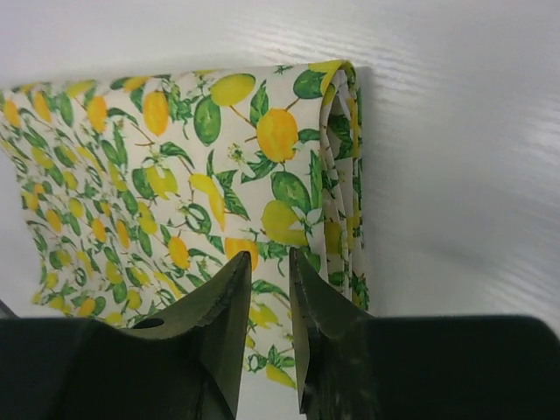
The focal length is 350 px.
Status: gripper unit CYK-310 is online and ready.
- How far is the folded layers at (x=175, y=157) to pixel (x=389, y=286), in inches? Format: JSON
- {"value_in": 5}
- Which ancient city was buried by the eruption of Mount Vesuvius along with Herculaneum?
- Pompeii
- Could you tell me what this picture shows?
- A folded piece of white fabric with a yellow fruit and green leaf print lies on a pale surface, with dark gripper fingers in front of it.
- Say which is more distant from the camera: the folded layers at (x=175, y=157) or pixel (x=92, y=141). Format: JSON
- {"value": "pixel (x=92, y=141)"}
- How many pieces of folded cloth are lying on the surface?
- There appears to be one piece of folded cloth.
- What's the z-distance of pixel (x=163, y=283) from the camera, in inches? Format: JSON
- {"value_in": 10}
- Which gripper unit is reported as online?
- The unit reported as online is CYK-310.
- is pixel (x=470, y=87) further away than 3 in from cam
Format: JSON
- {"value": true}
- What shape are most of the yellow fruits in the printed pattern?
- Most of them are oval.
